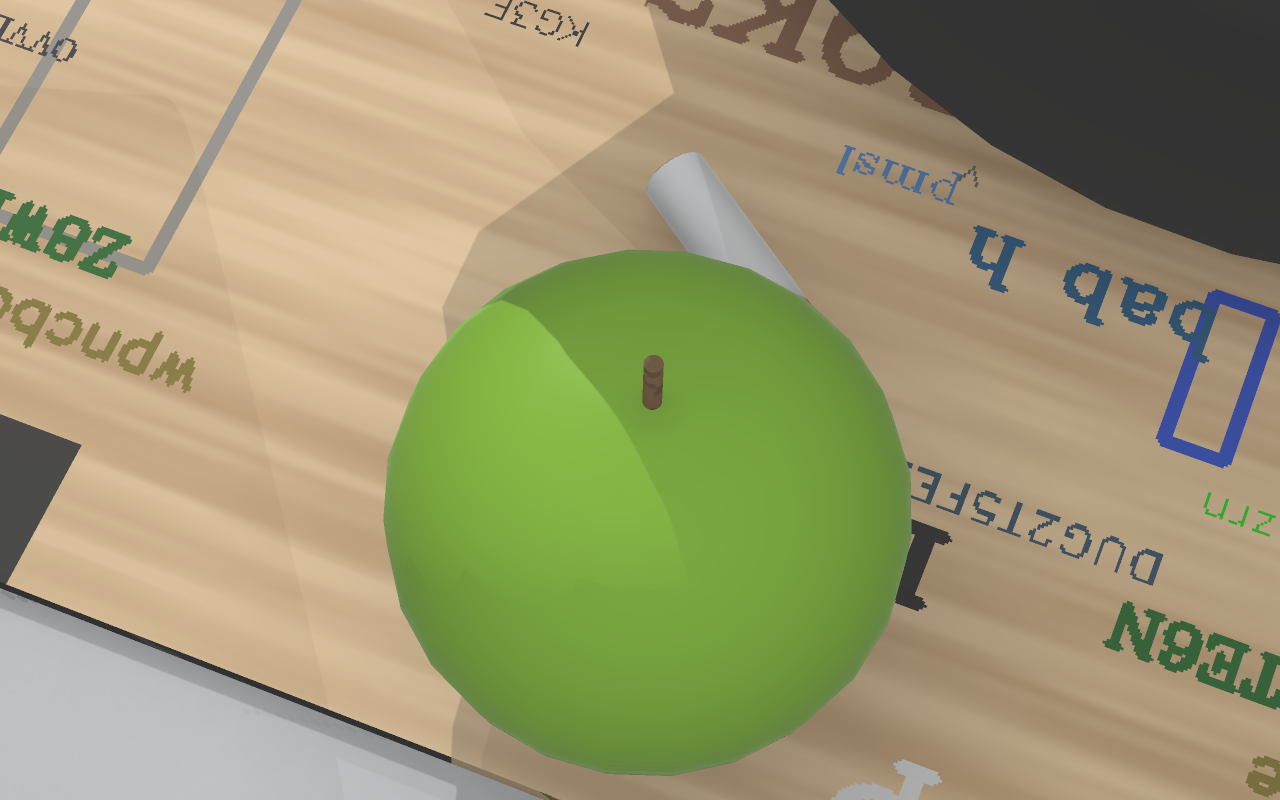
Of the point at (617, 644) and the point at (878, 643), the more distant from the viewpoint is the point at (878, 643).
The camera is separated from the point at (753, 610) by 37.9 centimeters.
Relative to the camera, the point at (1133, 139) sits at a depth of 46.2 centimeters.
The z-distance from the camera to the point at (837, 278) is 46.5 centimeters.
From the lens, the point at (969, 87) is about 46.4 centimeters away.
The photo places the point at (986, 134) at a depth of 46.0 centimeters.
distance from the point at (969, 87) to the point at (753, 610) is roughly 11.9 centimeters
